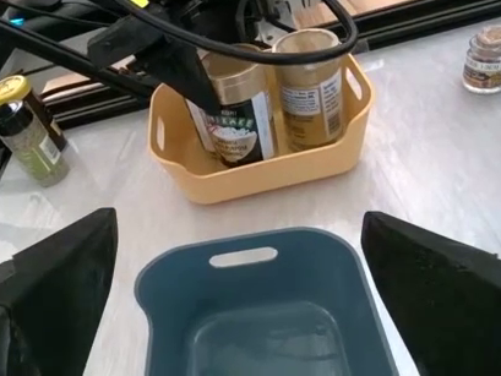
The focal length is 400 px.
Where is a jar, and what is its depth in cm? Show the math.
Location: (489, 64)
Edge pixels: (482, 94), (497, 26)
Size in pixels = sqrt((497 - 482)**2 + (94 - 26)**2) = 70 px
Real size ~ 6.7 cm
Distance from the camera = focal length * real size / size in pixels = 400 * 6.7 / 70 = 38.3 cm
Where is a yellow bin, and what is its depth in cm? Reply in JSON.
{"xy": [212, 184], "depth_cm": 37.1}
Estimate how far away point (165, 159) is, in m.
0.384
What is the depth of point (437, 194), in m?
0.344
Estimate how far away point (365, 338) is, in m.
0.238
